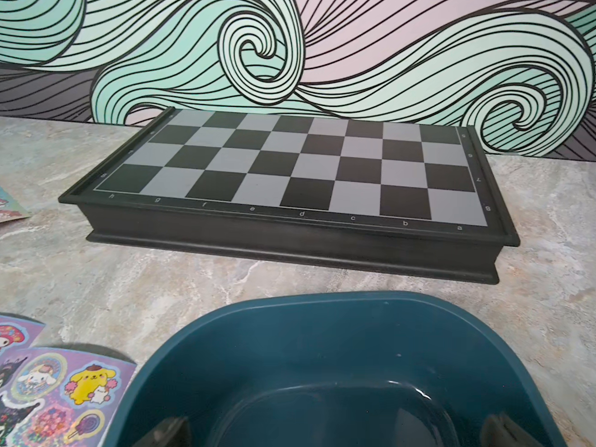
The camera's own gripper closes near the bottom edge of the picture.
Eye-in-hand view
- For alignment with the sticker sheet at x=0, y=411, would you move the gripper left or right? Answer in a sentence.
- Horizontally, the sticker sheet at x=0, y=411 is offset from the gripper to the left.
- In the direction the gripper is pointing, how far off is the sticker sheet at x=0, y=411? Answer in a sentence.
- Along the gripper's pointing direction, the sticker sheet at x=0, y=411 lies ahead of the fingertips by 5.4 centimeters.
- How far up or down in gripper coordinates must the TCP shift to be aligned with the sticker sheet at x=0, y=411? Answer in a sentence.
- The up/down move of the end effector in its own frame that lines it up with the sticker sheet at x=0, y=411 is 6.1 centimeters down.
